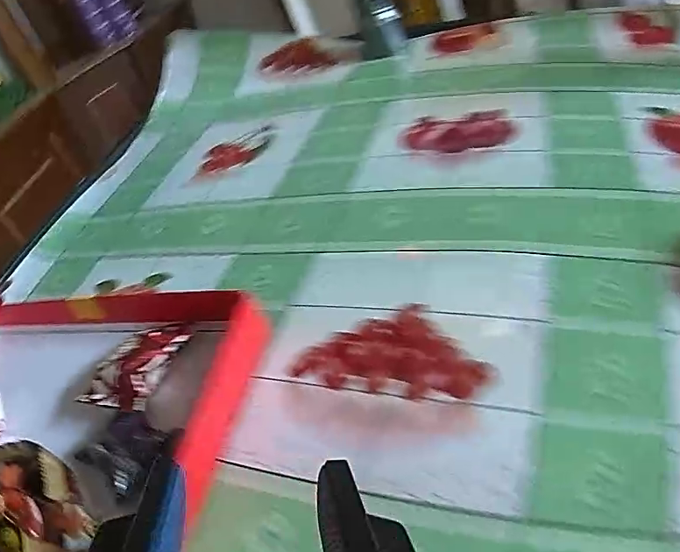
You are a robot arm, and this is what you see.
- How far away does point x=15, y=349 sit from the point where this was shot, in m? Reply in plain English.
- The range from the camera to point x=15, y=349 is 0.33 metres.
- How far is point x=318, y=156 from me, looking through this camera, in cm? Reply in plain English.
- In this image, the depth of point x=318, y=156 is roughly 41 centimetres.
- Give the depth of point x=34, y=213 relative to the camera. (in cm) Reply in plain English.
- From the viewpoint of this photo, point x=34, y=213 is 118 centimetres away.
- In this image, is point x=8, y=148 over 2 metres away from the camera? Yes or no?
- no
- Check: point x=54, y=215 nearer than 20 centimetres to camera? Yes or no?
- no
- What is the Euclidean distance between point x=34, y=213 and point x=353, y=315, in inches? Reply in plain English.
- The estimated distance from point x=353, y=315 to point x=34, y=213 is 47 inches.
